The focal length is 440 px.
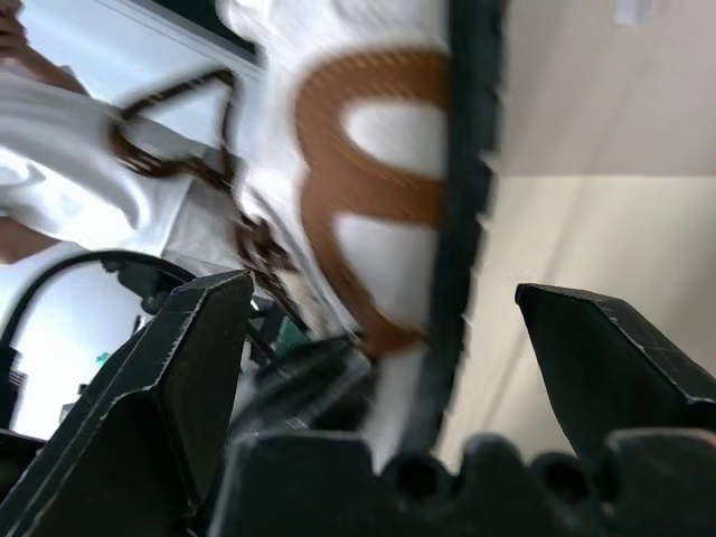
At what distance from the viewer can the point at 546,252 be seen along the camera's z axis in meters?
0.288

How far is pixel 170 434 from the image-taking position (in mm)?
61

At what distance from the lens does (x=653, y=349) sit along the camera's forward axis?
0.066 metres

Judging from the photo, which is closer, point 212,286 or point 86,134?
point 212,286

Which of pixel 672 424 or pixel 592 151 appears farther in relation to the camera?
pixel 592 151

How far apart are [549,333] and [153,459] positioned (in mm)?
75

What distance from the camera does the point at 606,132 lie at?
274 mm

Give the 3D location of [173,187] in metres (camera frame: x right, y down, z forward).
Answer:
(-0.379, -0.165, 0.942)

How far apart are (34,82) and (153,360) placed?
1.131 meters

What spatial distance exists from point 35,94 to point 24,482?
3.618 ft

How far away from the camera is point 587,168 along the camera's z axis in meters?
0.280

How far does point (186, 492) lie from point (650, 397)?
70 mm

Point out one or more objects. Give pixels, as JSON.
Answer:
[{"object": "held shoe", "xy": [369, 169]}]

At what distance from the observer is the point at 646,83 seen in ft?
0.853

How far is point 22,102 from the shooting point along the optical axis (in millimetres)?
876

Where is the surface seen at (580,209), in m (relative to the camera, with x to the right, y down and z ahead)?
(0.141, -0.035, 0.276)

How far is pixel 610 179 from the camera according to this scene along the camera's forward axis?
0.867ft

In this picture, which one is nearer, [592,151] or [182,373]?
[182,373]
